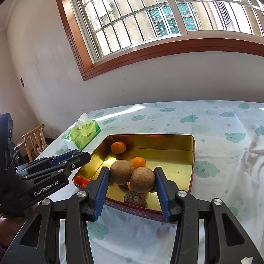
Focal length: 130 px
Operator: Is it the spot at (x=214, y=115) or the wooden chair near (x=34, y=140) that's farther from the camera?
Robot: The wooden chair near (x=34, y=140)
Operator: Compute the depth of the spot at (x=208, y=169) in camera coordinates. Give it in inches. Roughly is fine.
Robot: 8 inches
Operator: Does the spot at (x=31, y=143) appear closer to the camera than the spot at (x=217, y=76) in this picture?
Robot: No
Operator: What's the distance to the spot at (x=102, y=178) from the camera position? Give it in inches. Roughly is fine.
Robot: 4 inches
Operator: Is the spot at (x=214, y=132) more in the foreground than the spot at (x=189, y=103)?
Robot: Yes
